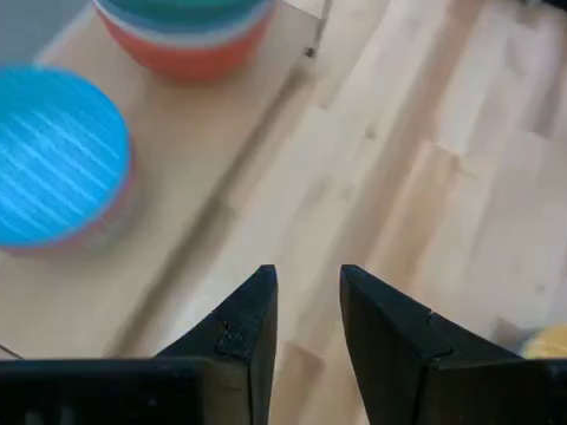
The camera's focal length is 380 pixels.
> How far is the shelf @ 164,195 from where the picture was taken? Use a full sentence.
The shelf @ 164,195 appears at a camera distance of 32.5 cm.
> Check whether the distance from the camera to point 292,353 exceeds 76 cm. (yes/no)
no
> Say the depth of point 310,221. Use a full sentence.
The depth of point 310,221 is 38.1 cm.
